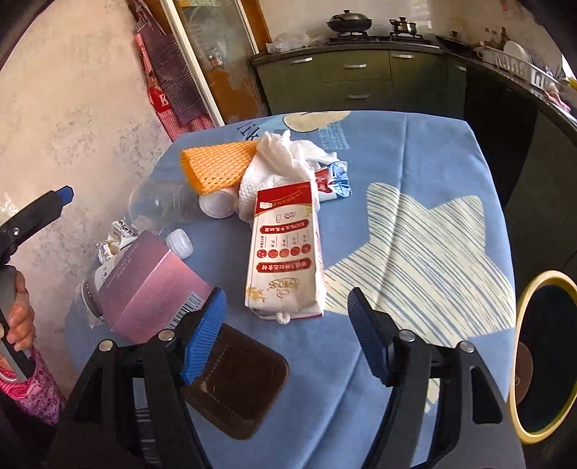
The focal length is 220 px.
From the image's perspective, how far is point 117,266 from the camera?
0.144 meters

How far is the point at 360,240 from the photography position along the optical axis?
192 millimetres

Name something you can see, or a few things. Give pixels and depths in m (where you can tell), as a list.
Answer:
- brown tray [241, 386]: 0.133 m
- orange foam net [216, 162]
- red-and-white carton [284, 248]: 0.163 m
- blue printed cloth [414, 152]: 0.247 m
- crumpled white tissue [284, 159]: 0.217 m

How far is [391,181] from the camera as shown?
22.7 centimetres

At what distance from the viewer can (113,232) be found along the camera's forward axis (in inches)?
10.90

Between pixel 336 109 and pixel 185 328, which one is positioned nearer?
pixel 185 328

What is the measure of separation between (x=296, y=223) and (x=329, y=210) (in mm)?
65

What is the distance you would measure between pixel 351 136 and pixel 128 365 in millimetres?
346

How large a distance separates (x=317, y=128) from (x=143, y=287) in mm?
320

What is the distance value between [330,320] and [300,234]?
0.224 ft

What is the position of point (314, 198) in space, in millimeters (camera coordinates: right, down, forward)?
(25, -34, 198)

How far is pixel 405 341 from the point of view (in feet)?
0.223

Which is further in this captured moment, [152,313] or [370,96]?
[370,96]

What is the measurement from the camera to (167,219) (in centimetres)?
24.7

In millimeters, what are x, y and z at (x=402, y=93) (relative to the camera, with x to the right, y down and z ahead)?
(742, -910, 1051)

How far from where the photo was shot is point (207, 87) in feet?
2.584

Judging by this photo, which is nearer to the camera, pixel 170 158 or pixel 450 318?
pixel 450 318

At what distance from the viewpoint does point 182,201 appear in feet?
0.806
